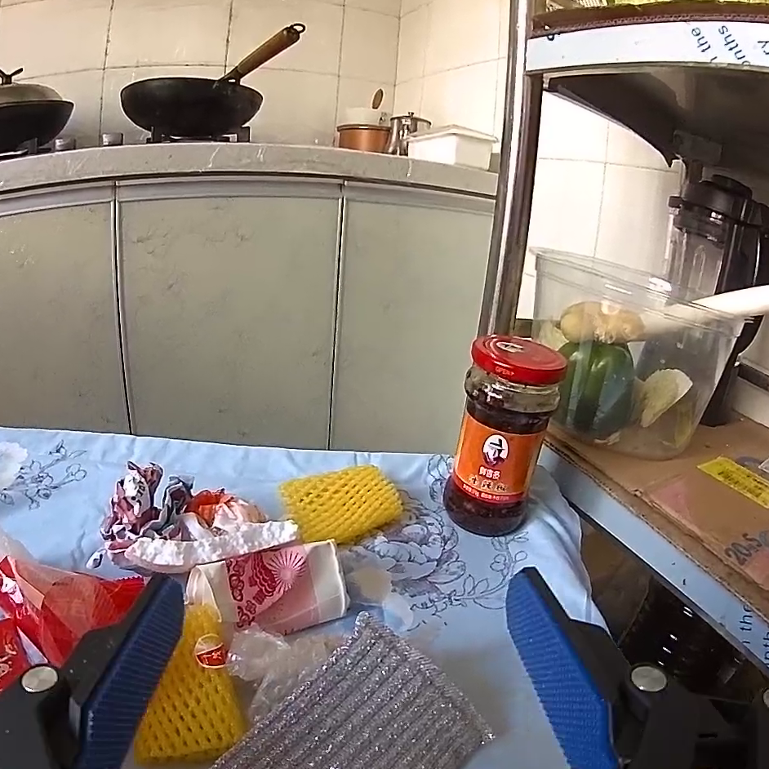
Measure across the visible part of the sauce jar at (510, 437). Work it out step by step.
Real size ≈ 5.6 cm
Endpoints: (461, 428), (541, 444)
Size in pixels = sqrt((541 - 461)^2 + (444 - 428)^2) = 82 px
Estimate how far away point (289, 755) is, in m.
0.177
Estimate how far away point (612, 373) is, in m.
0.395
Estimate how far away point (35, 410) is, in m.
0.773
